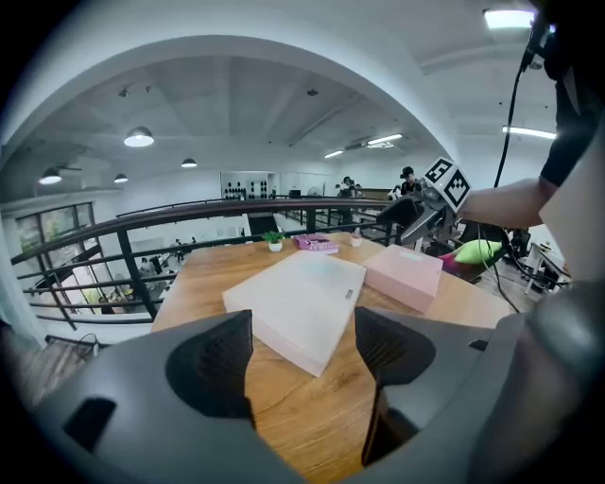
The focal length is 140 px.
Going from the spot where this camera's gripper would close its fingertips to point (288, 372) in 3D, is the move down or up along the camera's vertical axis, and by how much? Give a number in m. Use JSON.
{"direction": "down", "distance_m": 0.166}

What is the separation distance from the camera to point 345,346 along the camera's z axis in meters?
0.234

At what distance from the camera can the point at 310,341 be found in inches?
7.44

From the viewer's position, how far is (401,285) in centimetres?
33.3

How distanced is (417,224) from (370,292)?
0.254 metres

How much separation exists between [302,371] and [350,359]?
0.086 m

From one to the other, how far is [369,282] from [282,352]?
324mm

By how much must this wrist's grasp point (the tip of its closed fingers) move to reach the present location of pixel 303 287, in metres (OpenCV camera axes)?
(-0.006, 0.054, 0.204)

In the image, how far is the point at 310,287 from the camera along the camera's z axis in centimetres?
31.4

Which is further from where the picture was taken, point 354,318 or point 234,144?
point 234,144

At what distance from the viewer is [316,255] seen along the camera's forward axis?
1.578 feet

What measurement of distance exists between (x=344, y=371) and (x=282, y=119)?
538.9 cm

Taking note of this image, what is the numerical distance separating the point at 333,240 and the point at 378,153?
5.947 m

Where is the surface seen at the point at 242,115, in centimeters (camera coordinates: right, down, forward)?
(-180.3, -372.8, 326.5)

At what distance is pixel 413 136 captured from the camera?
337.2 centimetres

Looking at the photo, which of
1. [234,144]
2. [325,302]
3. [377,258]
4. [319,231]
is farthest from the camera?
[234,144]

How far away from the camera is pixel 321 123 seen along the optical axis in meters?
3.613

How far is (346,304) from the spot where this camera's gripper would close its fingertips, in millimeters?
190

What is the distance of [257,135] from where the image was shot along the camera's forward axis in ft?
15.546

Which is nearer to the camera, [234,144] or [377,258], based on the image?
[377,258]

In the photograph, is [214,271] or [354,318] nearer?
[354,318]

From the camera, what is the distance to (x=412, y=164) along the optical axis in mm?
3874

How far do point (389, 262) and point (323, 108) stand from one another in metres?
4.495

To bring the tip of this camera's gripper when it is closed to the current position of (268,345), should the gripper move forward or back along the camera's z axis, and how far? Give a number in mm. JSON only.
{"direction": "forward", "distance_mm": 116}

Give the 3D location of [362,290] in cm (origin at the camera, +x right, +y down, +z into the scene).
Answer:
(18.0, 15.2, 40.1)

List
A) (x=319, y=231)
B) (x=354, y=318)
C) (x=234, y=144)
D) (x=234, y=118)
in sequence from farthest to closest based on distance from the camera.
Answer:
(x=234, y=144)
(x=234, y=118)
(x=319, y=231)
(x=354, y=318)

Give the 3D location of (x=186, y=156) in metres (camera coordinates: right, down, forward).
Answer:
(-4.529, -3.283, 4.171)
